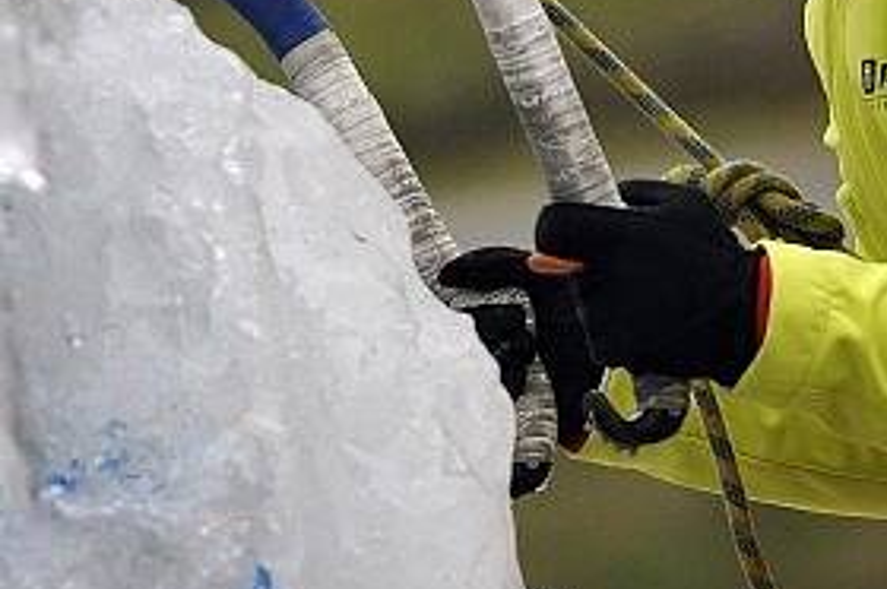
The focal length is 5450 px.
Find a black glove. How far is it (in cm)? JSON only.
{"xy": [660, 280], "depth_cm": 320.2}
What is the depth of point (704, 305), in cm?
320.8
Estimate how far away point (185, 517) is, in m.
2.851
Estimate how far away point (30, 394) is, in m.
2.864
